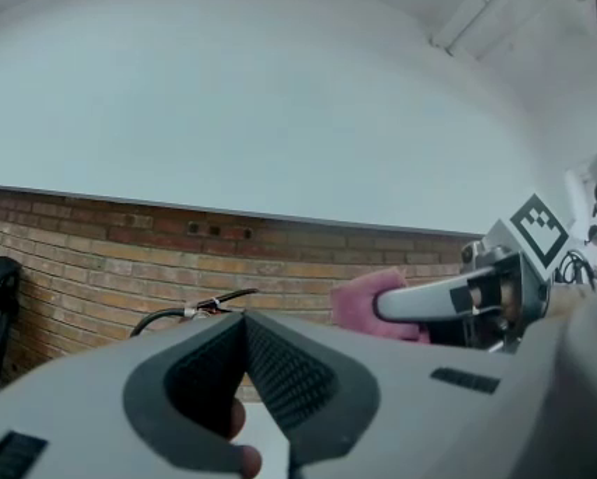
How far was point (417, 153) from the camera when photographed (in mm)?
836

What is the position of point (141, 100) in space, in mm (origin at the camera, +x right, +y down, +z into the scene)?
(-517, -475, 494)

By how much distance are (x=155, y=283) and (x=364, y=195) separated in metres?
0.79

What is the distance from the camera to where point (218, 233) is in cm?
71.1

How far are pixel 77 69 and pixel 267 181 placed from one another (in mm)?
969

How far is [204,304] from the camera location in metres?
0.33

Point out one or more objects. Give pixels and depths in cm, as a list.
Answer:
- cloth [364, 299]: 18.5 cm

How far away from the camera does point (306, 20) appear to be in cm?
72.0

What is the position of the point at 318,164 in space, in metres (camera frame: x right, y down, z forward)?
(0.071, -0.243, 0.680)

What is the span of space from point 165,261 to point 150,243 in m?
0.09

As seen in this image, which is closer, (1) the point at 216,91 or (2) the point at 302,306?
(1) the point at 216,91

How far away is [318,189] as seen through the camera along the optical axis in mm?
676

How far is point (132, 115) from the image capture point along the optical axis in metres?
0.48

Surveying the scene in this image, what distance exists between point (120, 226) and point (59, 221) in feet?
0.98

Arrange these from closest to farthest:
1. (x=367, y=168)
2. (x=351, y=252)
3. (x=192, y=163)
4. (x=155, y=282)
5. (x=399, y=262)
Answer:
(x=192, y=163), (x=155, y=282), (x=367, y=168), (x=351, y=252), (x=399, y=262)

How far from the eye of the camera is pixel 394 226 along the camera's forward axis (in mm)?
771

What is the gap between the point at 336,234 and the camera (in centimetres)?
85.9

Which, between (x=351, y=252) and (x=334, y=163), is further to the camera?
(x=351, y=252)
